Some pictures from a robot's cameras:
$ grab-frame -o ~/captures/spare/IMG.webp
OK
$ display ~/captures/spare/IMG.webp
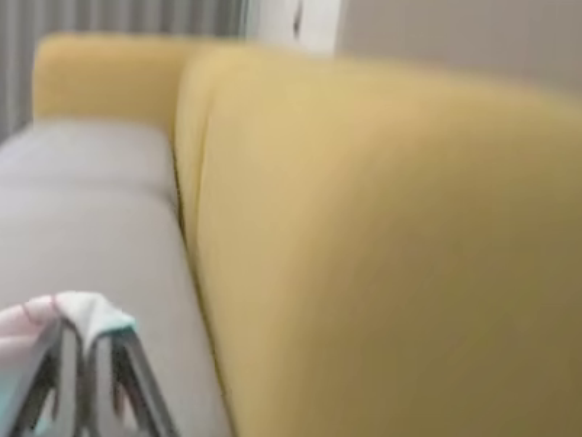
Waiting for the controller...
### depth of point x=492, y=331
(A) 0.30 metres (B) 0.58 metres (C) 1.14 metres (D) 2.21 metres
B

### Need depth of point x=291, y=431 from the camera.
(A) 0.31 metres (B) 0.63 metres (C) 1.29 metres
B

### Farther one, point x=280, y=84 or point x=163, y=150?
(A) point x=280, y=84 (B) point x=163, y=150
B

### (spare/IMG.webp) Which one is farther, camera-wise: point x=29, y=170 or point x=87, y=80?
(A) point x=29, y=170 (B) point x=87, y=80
B

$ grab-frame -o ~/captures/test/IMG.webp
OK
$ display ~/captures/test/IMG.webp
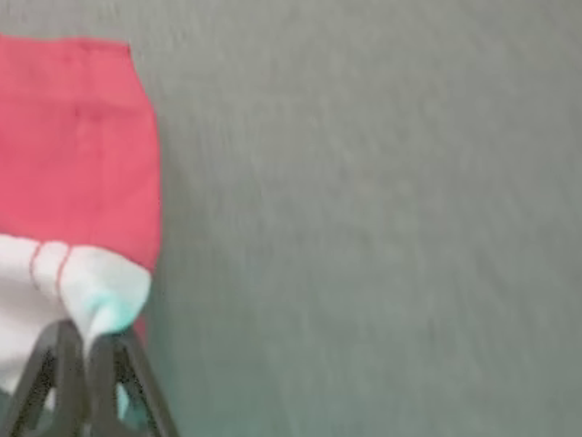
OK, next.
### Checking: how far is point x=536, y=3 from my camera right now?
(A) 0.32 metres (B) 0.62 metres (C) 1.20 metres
A

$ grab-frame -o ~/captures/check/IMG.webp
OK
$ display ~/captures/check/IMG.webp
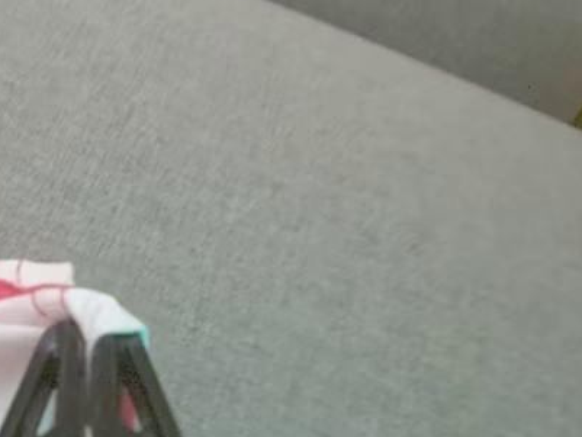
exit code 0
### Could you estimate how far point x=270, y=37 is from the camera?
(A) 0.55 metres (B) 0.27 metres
B

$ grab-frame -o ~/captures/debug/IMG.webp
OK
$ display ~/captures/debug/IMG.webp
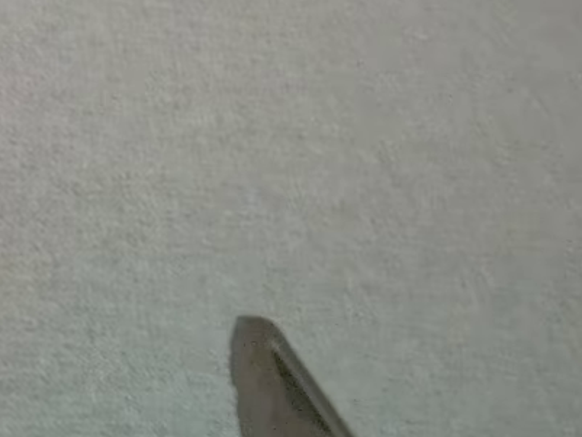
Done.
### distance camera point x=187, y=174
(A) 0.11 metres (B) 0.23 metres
B

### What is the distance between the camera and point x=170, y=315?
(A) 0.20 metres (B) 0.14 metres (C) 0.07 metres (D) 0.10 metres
A

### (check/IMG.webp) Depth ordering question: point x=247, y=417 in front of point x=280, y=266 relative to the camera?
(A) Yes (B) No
A

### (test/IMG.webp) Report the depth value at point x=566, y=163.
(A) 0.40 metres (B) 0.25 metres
B

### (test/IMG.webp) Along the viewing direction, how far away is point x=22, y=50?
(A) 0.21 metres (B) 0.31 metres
A

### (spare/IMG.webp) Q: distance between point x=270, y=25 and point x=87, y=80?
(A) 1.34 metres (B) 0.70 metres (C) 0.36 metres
B

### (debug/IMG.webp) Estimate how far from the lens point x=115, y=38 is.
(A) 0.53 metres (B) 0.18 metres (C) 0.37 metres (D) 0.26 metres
D

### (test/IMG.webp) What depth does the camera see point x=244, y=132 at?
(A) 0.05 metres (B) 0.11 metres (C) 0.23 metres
C

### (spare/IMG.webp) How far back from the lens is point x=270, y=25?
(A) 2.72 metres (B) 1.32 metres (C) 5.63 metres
A

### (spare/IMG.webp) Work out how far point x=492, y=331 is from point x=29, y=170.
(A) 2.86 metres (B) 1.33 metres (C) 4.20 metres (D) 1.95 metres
B

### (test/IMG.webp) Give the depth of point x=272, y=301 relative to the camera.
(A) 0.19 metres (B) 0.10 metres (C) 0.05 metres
A

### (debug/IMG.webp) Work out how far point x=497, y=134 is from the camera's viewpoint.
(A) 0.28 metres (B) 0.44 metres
A

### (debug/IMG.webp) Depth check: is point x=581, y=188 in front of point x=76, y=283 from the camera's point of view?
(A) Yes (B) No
B

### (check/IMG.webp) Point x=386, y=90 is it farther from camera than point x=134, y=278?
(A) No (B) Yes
B

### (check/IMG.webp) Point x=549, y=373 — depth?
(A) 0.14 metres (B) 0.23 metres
B

